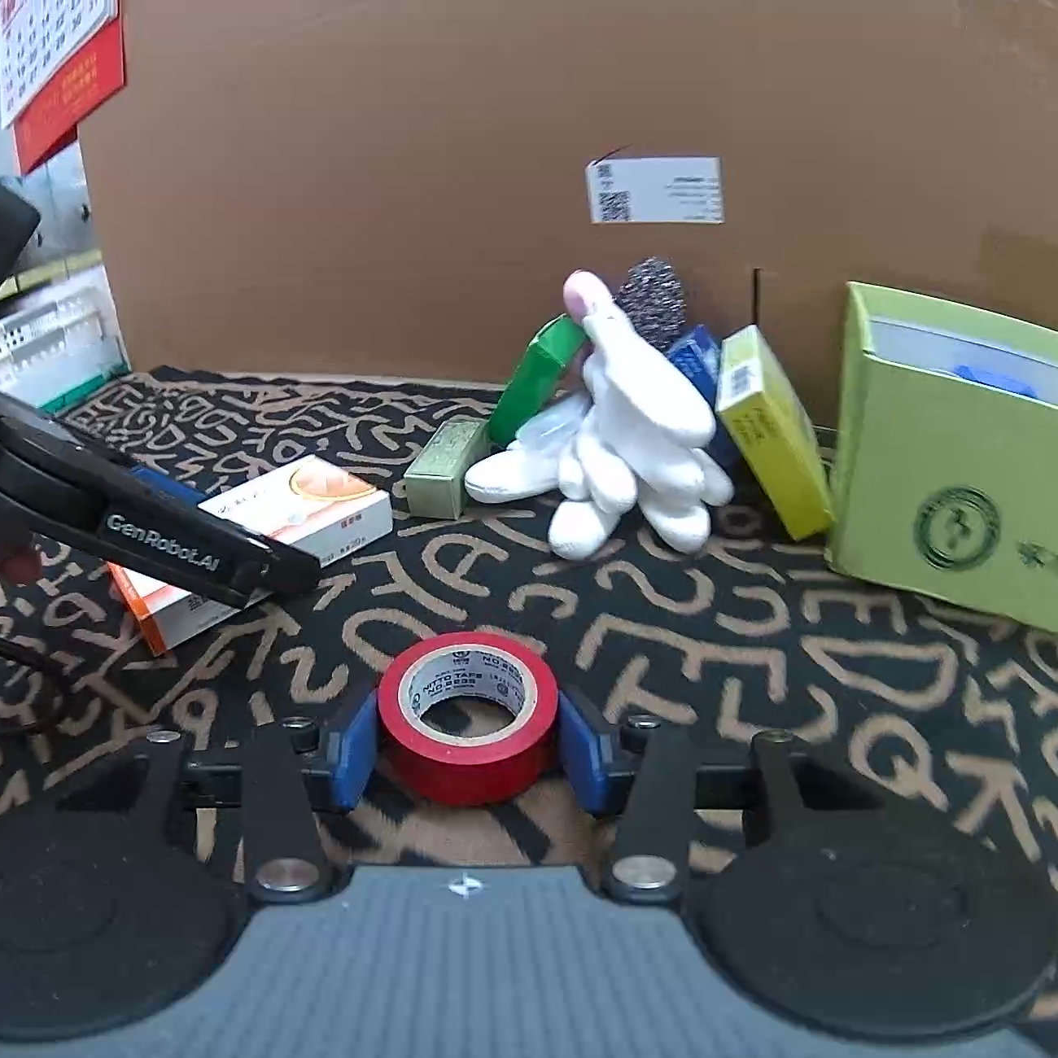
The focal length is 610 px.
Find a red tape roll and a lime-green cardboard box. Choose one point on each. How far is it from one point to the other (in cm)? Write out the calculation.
Red tape roll: pixel (452, 769), depth ~ 12.2 cm
Lime-green cardboard box: pixel (976, 483), depth ~ 15.0 cm
Gap in the image plane ~ 19.0 cm
Depth gap = 15.0 - 12.2 = 2.8 cm
Total distance = sqrt(gap in the image plane**2 + depth gap**2) = sqrt(19.0**2 + 2.8**2) = 19.2 cm
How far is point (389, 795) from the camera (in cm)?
15.1
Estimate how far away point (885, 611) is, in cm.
18.3
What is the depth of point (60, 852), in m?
0.052
